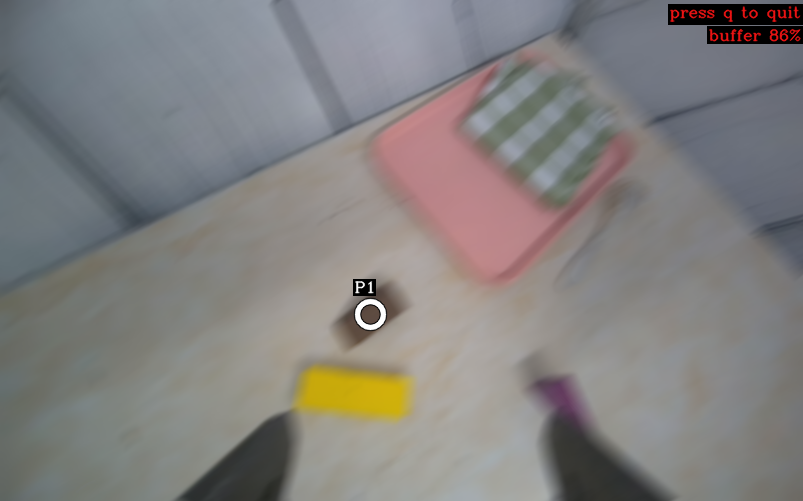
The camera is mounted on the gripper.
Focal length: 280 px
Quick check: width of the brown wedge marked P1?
2.9 centimetres

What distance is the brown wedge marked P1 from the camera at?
25.6 centimetres

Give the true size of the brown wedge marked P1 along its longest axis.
5.9 centimetres

